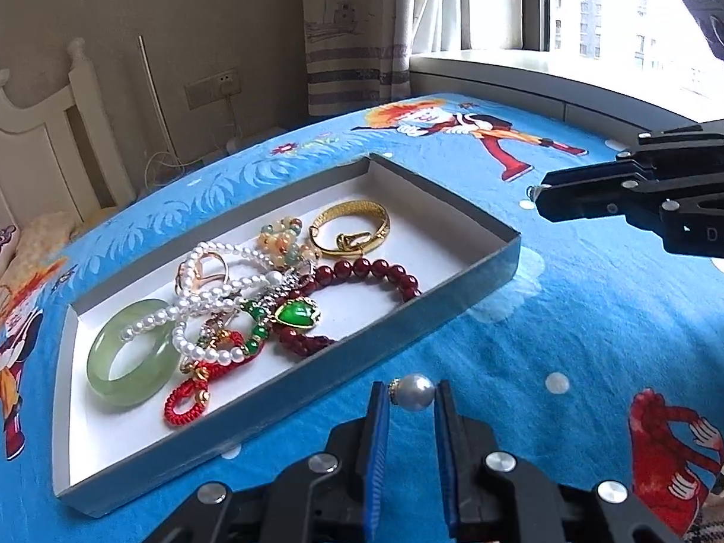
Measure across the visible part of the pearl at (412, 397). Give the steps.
Physical size ~ 1.3 cm
Endpoints: (412, 374), (412, 411)
Size in pixels = 411 - 374 = 37 px
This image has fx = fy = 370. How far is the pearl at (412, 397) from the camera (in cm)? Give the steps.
Distance from the camera = focal length * physical size / size in pixels = 370 * 1.3 / 37 = 13.0 cm
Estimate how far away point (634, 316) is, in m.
0.191
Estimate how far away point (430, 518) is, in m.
0.126
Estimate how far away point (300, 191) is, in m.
0.279
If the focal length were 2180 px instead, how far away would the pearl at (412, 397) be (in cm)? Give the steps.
Distance from the camera = focal length * physical size / size in pixels = 2180 * 1.3 / 37 = 76.6 cm
